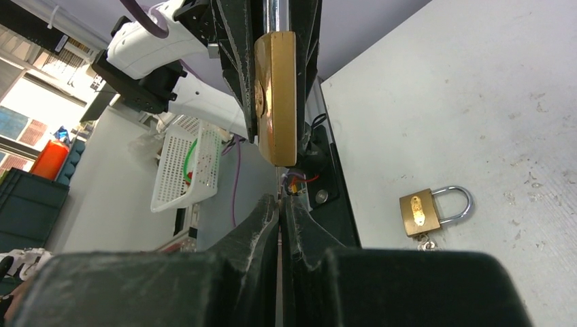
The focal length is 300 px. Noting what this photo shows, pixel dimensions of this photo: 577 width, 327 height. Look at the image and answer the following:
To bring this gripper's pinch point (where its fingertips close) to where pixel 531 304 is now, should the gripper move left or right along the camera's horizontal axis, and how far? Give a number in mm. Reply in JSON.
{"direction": "right", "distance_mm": 280}

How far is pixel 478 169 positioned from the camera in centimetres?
42.9

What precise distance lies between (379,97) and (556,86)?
0.934 ft

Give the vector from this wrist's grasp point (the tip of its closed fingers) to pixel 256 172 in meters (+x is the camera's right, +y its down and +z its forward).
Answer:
(-0.079, 0.006, 0.660)

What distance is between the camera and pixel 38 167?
2.125m

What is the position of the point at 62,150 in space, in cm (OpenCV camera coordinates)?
(-173.0, -9.4, 226.1)

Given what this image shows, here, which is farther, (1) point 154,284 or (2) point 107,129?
(2) point 107,129

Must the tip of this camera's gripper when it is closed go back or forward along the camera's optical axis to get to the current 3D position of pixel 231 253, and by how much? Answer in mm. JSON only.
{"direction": "back", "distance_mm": 74}

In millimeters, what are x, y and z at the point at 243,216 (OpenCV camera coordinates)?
(-111, 137, 764)

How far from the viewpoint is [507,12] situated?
1.649 ft

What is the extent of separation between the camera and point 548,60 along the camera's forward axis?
0.427 m

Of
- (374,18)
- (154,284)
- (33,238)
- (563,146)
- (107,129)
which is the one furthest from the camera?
(107,129)

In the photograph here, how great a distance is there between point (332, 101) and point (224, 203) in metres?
0.416

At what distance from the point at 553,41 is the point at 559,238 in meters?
0.293

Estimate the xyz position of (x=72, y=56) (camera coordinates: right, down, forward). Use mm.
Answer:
(-1753, -874, 2390)

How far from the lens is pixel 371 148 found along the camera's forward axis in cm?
58.3

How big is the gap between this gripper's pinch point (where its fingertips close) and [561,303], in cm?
36.7

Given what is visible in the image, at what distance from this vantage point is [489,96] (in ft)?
1.521

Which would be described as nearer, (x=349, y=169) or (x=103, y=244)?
(x=349, y=169)

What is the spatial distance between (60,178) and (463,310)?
2728 millimetres

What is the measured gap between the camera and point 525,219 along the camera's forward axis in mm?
366

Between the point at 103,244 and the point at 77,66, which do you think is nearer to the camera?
the point at 103,244

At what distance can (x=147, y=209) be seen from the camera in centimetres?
249.7

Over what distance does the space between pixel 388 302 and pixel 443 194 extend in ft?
1.562

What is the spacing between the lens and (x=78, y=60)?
7.932ft

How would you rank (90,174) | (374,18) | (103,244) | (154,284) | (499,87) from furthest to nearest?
1. (90,174)
2. (103,244)
3. (374,18)
4. (499,87)
5. (154,284)

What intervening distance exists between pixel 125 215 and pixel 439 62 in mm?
2468
